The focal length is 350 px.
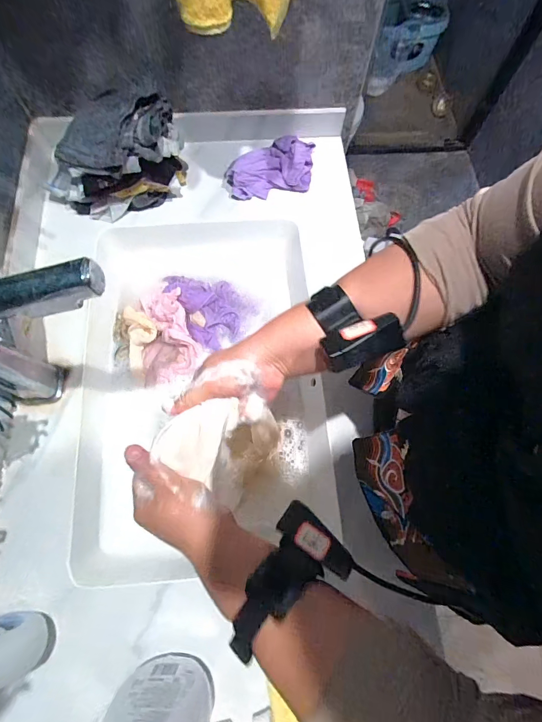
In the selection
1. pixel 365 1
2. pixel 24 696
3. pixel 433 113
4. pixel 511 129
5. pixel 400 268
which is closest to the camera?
pixel 400 268

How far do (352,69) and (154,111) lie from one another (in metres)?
0.328

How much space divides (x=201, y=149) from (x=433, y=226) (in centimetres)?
51.7

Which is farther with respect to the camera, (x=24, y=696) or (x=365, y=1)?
(x=365, y=1)

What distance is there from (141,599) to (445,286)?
1.598 feet

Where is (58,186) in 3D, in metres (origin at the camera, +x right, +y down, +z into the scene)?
(-0.355, -0.292, 0.592)

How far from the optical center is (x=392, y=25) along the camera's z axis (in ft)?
5.563

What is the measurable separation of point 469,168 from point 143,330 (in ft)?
5.887

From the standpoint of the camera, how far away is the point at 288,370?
0.349 m

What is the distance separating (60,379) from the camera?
50.6 centimetres

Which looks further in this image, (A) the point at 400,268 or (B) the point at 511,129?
(B) the point at 511,129

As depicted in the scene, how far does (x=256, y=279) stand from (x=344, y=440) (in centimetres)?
36.6

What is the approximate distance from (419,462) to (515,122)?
1.966m

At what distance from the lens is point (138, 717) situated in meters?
0.298

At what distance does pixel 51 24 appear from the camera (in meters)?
0.491

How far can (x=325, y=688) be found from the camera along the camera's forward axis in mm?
228

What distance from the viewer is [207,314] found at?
0.608 metres

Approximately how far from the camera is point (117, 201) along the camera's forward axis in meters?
0.578

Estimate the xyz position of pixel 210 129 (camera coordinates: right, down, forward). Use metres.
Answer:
(-0.109, -0.414, 0.632)

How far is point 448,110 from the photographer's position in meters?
1.788

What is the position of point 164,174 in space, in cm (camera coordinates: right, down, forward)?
(-17.0, -29.8, 56.3)

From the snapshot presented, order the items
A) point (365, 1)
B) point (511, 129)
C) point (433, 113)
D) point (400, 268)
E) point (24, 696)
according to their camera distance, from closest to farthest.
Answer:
point (400, 268), point (24, 696), point (365, 1), point (511, 129), point (433, 113)

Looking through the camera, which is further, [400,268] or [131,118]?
[131,118]
